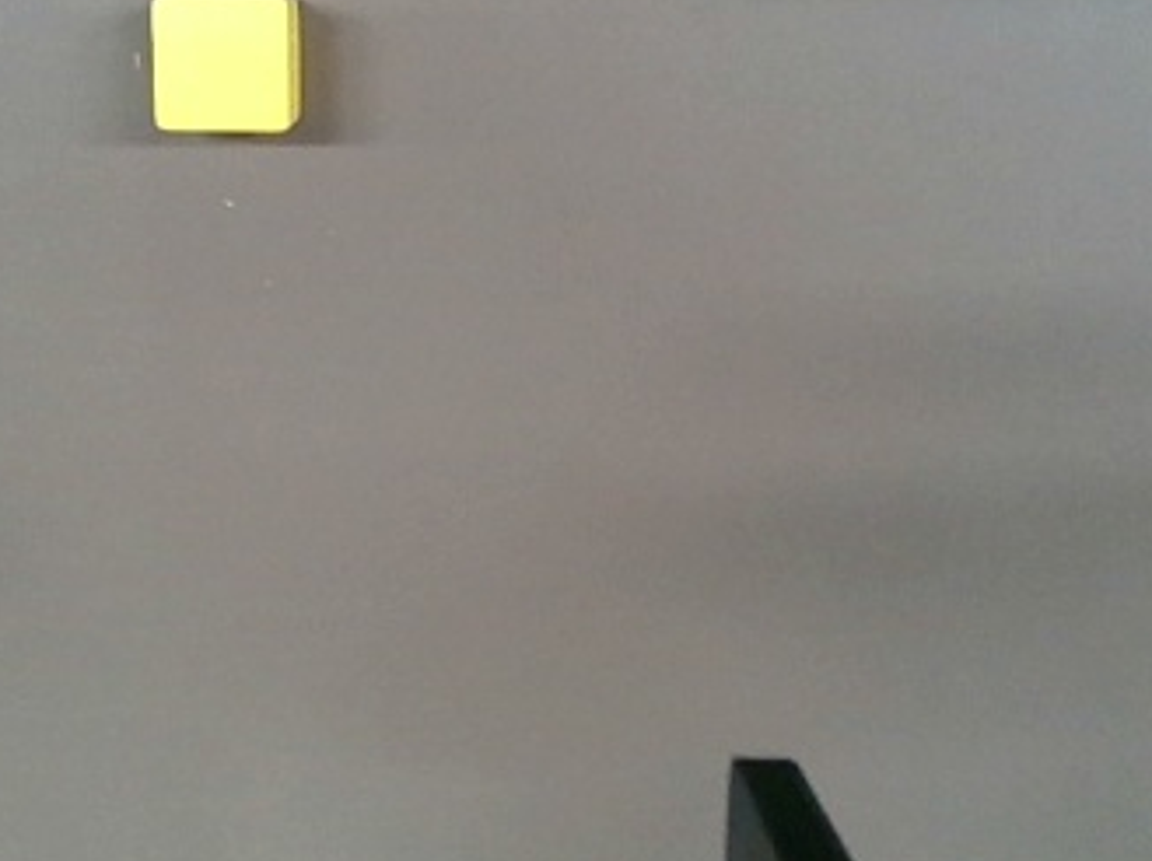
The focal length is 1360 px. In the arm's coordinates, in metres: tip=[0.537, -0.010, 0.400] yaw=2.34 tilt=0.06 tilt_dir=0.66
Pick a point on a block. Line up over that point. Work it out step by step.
Block: at (232, 61)
Where the gripper would land: (402, 271)
Error right in the image ≈ -0.060 m
Error up in the image ≈ 0.086 m
Image right, in the arm's axes = (cos(yaw), sin(yaw)) = (cos(2.34), sin(2.34)) = (-0.696, 0.718)
Image up, in the arm's axes = (-sin(yaw), cos(yaw)) = (-0.718, -0.696)
Move = error right · image right + error up · image up = -0.060 · (-0.696, 0.718) + 0.086 · (-0.718, -0.696) = (-0.020, -0.103) m
New position = tip + move = (0.537, -0.010) + (-0.020, -0.103) = (0.517, -0.113) m
Distance to move = √((-0.020)² + (-0.103)²) = 0.105 m
Lined up before moving (within 0.02 m)? 0.105 ≥ 0.02, so no
